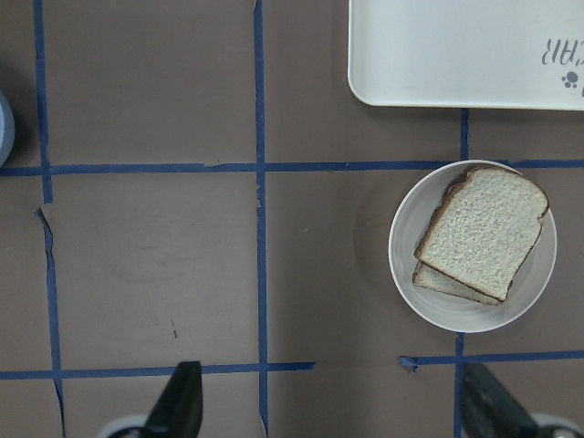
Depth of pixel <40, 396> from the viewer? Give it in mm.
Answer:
~490 mm.
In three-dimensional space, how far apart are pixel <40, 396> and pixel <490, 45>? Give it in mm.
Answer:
~661 mm.
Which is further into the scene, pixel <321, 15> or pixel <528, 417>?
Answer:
Pixel <321, 15>.
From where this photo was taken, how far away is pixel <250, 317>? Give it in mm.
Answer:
~497 mm.
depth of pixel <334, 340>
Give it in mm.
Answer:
~505 mm.
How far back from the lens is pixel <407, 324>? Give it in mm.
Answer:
~510 mm.
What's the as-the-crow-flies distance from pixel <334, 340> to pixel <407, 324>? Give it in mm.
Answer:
~90 mm.
